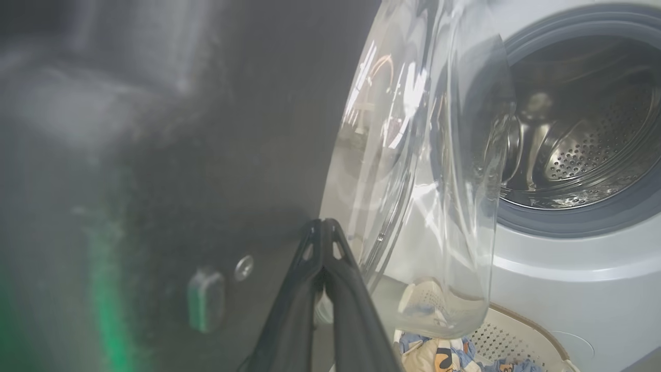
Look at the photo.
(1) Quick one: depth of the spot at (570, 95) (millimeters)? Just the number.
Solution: 523
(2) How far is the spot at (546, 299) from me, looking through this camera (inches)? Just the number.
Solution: 17.1
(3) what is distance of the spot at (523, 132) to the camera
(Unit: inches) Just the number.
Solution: 23.9
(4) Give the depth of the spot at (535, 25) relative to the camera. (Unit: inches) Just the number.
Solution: 11.9
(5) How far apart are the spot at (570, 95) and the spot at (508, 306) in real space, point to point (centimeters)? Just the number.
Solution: 45.9
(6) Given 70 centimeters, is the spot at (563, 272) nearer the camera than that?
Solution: Yep.
